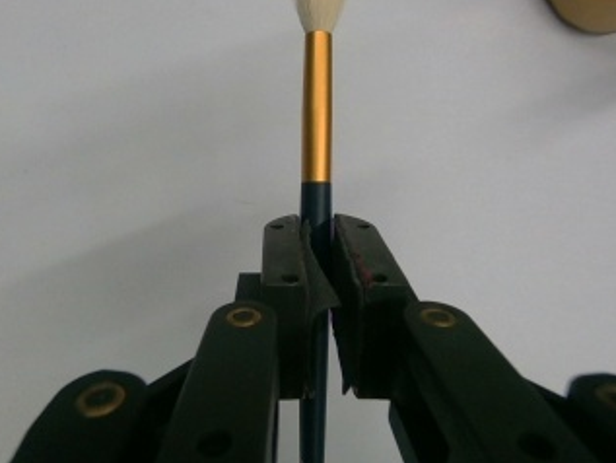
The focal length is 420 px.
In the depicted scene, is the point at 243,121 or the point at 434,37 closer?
the point at 243,121

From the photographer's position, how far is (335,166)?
7.23 inches

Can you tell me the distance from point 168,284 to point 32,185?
65 millimetres

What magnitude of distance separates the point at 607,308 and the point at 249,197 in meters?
0.167

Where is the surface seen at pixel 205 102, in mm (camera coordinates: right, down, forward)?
(-44, -55, 176)

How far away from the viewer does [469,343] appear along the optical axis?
0.220 ft

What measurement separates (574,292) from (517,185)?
2.10 inches

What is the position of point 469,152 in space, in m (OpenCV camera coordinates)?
(0.073, -0.036, 0.200)

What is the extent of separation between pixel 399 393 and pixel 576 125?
197 millimetres

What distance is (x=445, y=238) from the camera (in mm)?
188

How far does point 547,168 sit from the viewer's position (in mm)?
207

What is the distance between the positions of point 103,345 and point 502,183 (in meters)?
0.182

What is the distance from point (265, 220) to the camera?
0.172m

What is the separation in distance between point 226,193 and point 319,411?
0.102m

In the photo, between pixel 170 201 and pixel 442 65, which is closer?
pixel 170 201

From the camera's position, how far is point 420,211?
18.8 centimetres

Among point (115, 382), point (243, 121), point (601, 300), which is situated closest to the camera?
point (115, 382)

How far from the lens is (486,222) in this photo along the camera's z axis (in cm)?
19.4

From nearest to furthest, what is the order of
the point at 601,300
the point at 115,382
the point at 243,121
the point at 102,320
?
1. the point at 115,382
2. the point at 102,320
3. the point at 243,121
4. the point at 601,300

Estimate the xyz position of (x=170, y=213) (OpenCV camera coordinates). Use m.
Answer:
(-0.055, -0.007, 0.164)

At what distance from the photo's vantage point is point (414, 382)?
2.72 inches

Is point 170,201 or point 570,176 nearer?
point 170,201

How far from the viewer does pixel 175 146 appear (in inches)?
6.67
